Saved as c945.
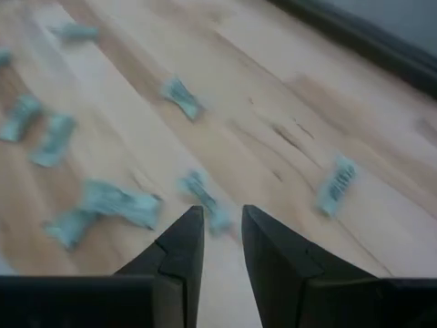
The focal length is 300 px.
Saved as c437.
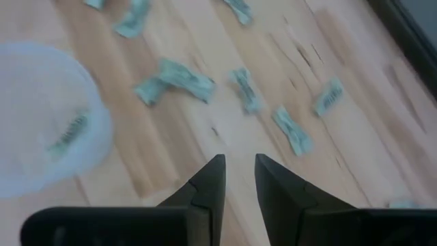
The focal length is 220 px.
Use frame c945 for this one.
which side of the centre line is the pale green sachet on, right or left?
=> left
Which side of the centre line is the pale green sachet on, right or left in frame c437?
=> right
